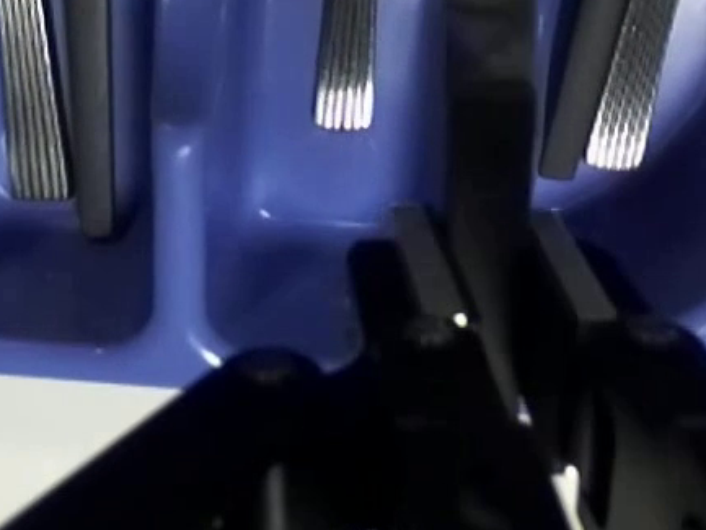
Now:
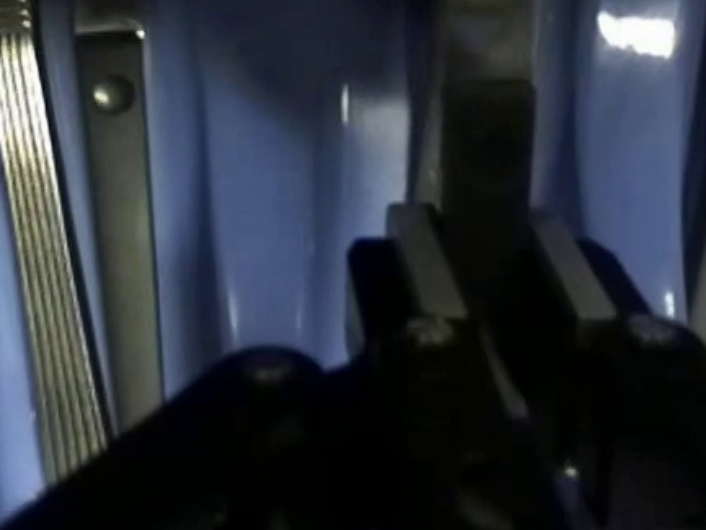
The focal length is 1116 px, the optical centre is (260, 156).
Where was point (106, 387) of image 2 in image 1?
[63, 93]
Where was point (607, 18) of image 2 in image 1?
out of view
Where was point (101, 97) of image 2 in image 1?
out of view
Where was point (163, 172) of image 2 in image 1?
out of view
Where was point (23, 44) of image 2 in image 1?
out of view
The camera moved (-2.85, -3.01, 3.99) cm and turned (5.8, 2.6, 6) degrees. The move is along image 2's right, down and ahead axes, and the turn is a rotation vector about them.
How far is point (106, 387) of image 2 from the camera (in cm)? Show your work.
In image 1: (63, 93)
Lens distortion: small
With the camera's turn undone = (63, 93) rotated by (-5.8, -2.6, -6) degrees = (11, 230)
Shift in y = 230 - 387 = -157 px
Pixels from centre = 230 - 156 = 74 px
Depth = (focal length * move down - pixels from centre * move ahead) / shift = (1116 * (-3.01) - 74 * 3.99) / (-157) = (-3359.16 - 295.26) / (-157) = -3654.42 / (-157) = 23.3 cm
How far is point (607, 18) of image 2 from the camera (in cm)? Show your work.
In image 1: out of view, so can't triangulate
Depth by eye ~ 19.8 cm
